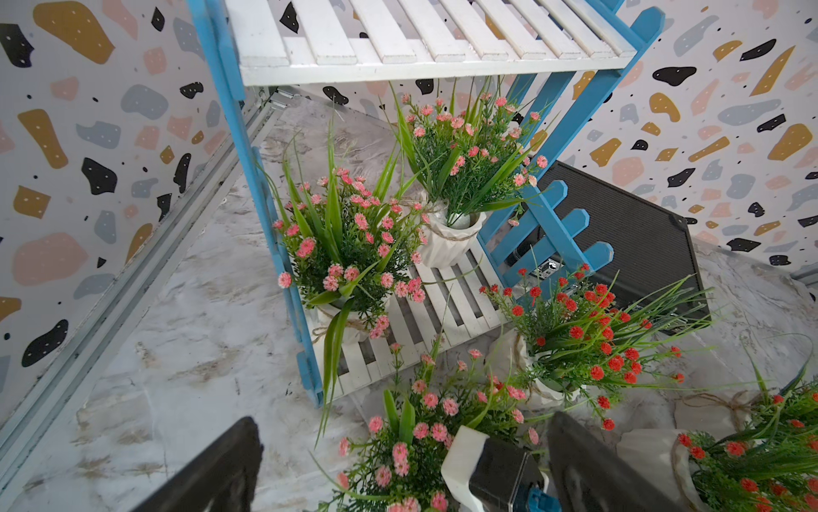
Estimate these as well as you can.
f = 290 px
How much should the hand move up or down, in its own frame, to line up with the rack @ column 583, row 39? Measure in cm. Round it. up: 13 cm
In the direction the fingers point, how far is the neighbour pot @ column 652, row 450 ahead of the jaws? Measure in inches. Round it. roughly 6 in
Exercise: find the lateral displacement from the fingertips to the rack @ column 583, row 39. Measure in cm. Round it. right: 12 cm
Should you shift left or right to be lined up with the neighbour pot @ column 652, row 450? right
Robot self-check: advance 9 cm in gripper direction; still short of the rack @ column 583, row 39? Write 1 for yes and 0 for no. 1
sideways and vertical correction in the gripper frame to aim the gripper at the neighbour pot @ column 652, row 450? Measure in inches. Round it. right: 11 in, down: 9 in
